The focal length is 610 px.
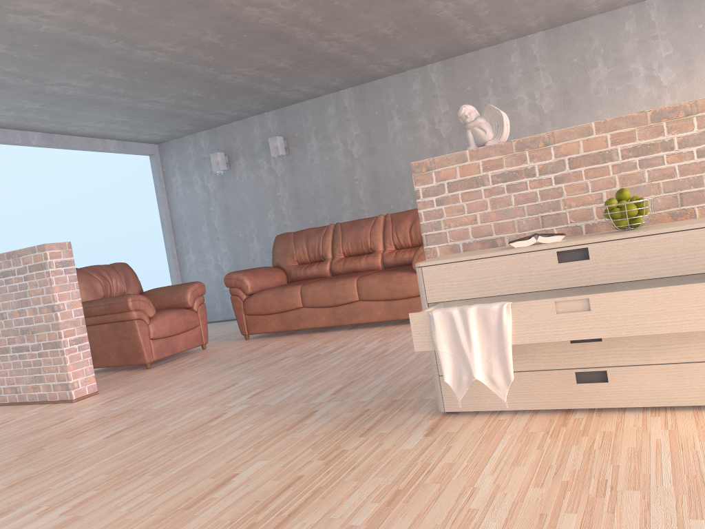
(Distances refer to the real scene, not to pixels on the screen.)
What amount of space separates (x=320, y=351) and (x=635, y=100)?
3.78 metres

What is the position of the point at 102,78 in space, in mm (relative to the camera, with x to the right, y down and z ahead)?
(-2141, -1587, 5222)

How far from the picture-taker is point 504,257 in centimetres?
223

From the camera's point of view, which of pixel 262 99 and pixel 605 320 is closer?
pixel 605 320

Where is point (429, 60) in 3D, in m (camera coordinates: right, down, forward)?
(0.80, -2.11, 6.31)

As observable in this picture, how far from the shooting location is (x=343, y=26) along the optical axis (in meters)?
4.92

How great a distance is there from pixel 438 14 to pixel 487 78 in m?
1.39

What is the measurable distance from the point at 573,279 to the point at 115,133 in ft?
21.1

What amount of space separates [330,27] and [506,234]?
2974 mm

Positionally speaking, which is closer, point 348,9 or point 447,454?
point 447,454

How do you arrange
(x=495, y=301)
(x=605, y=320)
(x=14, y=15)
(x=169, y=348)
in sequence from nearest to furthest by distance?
(x=605, y=320) < (x=495, y=301) < (x=14, y=15) < (x=169, y=348)

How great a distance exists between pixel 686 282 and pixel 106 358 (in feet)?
14.5

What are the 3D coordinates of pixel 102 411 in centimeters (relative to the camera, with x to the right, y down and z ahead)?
(-146, 86, 357)

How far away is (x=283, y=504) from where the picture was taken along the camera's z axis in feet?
5.94

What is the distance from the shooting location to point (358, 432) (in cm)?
238

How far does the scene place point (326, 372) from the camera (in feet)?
11.9

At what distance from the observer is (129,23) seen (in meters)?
4.18

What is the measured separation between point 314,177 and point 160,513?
5.60m

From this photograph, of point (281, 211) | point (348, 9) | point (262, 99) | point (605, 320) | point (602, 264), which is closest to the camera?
point (605, 320)

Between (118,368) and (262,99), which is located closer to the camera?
(118,368)

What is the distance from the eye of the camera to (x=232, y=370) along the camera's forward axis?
4.24 meters

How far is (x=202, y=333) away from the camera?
553 centimetres

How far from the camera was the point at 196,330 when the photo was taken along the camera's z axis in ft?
17.9
